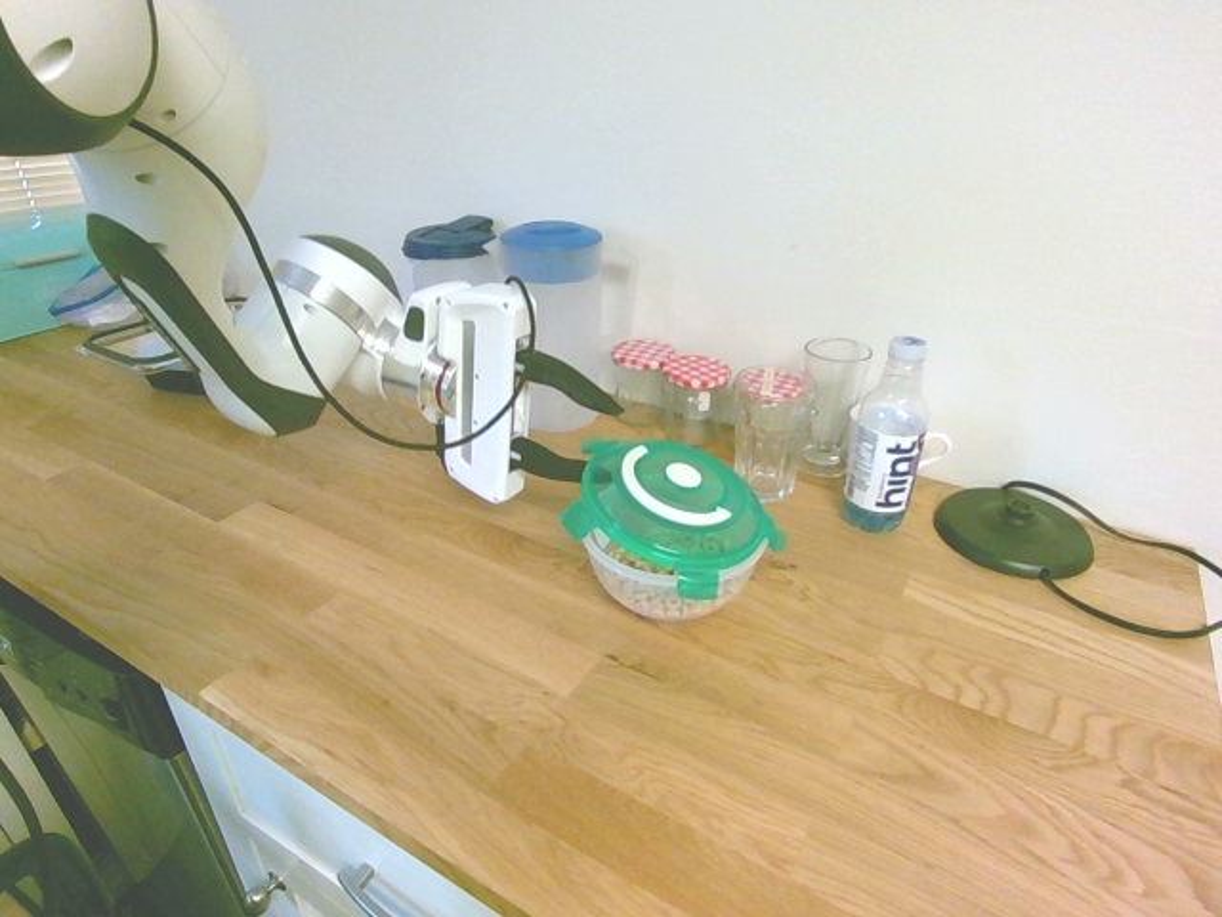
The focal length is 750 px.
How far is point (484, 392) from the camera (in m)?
0.66
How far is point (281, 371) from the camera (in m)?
0.59
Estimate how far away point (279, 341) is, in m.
0.60
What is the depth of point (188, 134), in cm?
40.4
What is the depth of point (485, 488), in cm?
70.8
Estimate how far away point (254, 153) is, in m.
0.45
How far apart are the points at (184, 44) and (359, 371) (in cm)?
34.0
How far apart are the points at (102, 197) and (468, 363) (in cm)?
29.3
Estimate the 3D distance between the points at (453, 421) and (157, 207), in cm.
30.9
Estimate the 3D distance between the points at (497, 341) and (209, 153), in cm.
25.7
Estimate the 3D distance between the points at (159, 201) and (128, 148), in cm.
3.6
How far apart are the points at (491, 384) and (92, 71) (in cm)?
40.2
